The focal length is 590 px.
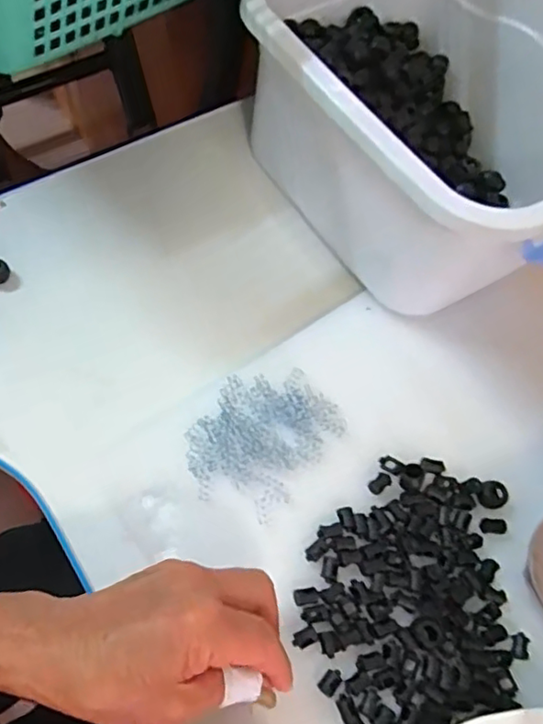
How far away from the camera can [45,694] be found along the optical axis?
0.757 ft

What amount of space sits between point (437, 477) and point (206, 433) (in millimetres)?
147

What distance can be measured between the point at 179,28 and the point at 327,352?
1.573 ft

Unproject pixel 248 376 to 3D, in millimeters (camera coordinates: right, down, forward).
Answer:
(-20, 13, 401)

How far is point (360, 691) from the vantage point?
32.6 cm

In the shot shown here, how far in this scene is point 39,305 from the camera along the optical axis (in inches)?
15.87

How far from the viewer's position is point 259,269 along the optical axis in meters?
0.459

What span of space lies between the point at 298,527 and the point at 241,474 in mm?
47

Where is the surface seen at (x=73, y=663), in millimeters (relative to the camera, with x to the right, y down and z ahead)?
(-86, 132, 234)

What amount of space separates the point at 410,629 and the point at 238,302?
240mm

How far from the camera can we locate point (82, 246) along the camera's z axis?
422mm

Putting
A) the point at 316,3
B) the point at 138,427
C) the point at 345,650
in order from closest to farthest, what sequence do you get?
the point at 345,650 → the point at 138,427 → the point at 316,3

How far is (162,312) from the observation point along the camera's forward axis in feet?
1.371

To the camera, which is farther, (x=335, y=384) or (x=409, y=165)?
(x=335, y=384)

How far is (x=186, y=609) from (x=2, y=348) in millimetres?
231

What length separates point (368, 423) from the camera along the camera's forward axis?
1.328 ft

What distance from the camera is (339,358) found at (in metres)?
0.423

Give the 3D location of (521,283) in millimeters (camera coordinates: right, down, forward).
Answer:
(173, -52, 485)

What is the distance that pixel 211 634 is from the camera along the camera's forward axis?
247mm

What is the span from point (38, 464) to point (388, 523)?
219 millimetres

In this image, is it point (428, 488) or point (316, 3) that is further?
point (316, 3)

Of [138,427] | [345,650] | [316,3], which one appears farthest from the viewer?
[316,3]
